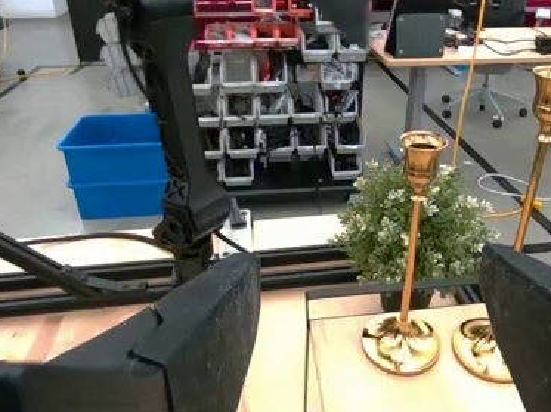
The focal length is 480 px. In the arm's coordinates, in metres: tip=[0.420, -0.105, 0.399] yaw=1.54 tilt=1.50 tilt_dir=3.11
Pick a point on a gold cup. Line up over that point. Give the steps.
Gold cup: pixel (399, 337)
Where the gripper would land: below the picture
Gap right in the picture ≈ 0.054 m
Gap up in the picture ≈ 0.227 m
Picture right, in the arm's axes = (cos(yaw), sin(yaw)) = (cos(1.54), sin(1.54)) = (0.031, 1.000)
Picture up, in the arm's axes = (-sin(yaw), cos(yaw)) = (-1.000, 0.031)
Move = gap right × picture right + gap up × picture up = 0.054 × (0.031, 1.000) + 0.227 × (-1.000, 0.031) = (-0.225, 0.061) m
New position = tip + move = (0.420, -0.105) + (-0.225, 0.061) = (0.195, -0.044) m
Length of the move = √((-0.225)² + 0.061²) = 0.233 m
Already lined up (within 0.02 m)? 0.233 ≥ 0.02, so no
